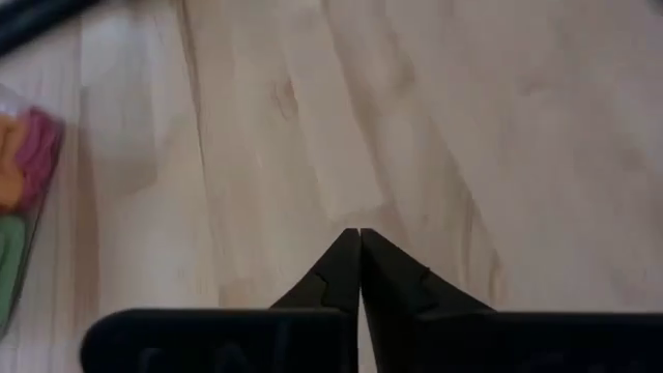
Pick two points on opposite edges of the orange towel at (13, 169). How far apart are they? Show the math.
Actual size: about 8.5 cm
Opposite edges: (13, 119), (13, 208)
Size in pixels = 208 - 119 = 89 px
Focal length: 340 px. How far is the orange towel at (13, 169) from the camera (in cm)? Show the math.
Depth = focal length * actual size / size in pixels = 340 * 8.5 / 89 = 32.5 cm
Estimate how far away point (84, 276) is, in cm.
28.4
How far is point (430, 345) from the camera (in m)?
0.05
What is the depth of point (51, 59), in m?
0.40
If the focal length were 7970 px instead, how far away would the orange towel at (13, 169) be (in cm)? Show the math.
Depth = focal length * actual size / size in pixels = 7970 * 8.5 / 89 = 761.2 cm
